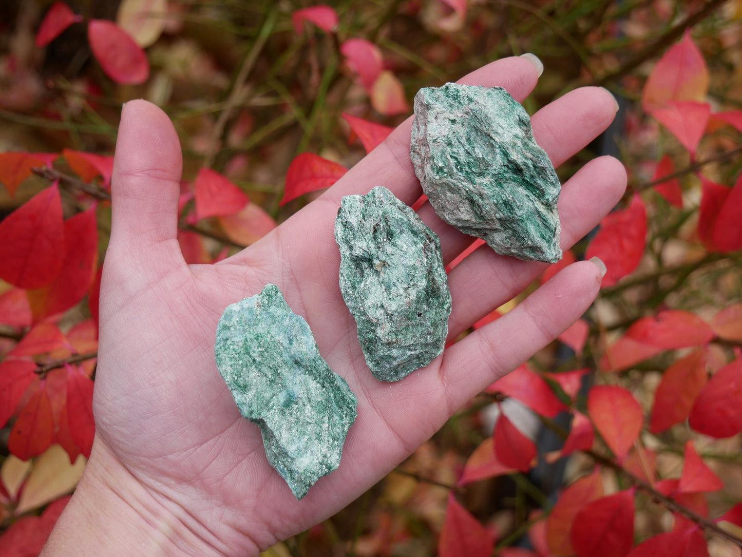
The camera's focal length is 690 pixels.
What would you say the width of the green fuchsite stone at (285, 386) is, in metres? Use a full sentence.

Measured across, the green fuchsite stone at (285, 386) comes to 0.030 m.

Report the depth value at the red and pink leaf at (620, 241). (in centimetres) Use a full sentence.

The depth of the red and pink leaf at (620, 241) is 22.4 cm.

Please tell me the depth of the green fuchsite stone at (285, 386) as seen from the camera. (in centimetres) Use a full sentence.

The green fuchsite stone at (285, 386) lies at roughly 21.9 cm from the camera.

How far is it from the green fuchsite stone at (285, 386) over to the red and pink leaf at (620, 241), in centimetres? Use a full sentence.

Measured point to point, the green fuchsite stone at (285, 386) and the red and pink leaf at (620, 241) are 11.7 cm apart.

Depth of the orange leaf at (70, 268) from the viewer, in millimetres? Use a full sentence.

The orange leaf at (70, 268) has a depth from the camera of 214 mm.

